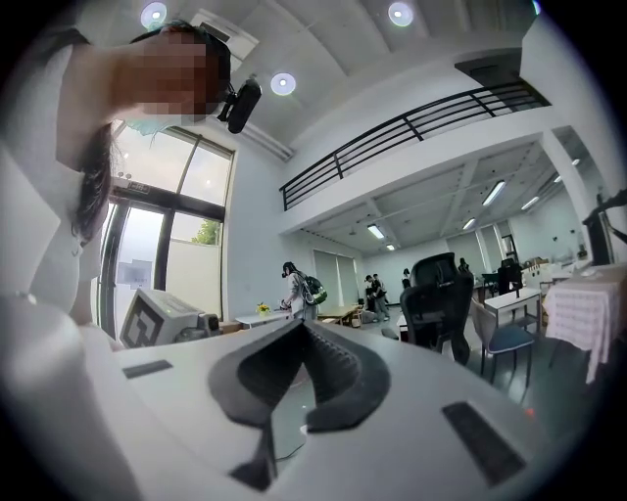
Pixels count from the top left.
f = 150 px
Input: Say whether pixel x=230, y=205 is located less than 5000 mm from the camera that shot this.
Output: yes
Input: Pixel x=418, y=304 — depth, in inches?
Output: 25.4 in
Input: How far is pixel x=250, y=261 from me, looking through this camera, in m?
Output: 2.393 m
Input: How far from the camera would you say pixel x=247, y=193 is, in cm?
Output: 265.3 cm
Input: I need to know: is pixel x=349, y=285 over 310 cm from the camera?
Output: yes
